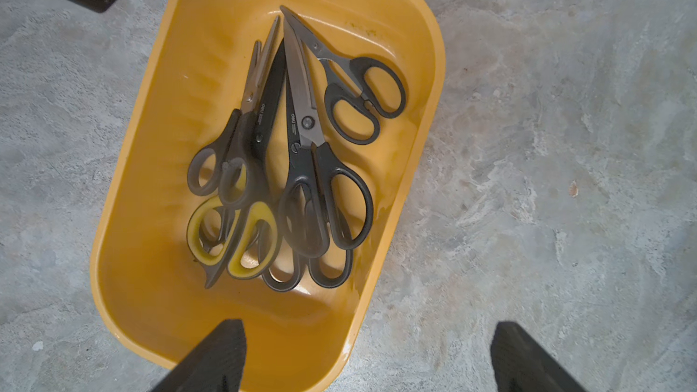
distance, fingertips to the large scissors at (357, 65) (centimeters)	18.9
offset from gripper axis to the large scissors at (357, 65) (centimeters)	1.0 to the left and 3.7 up
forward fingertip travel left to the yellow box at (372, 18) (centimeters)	18.3
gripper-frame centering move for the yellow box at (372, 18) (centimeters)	0.2 to the right and 6.9 up
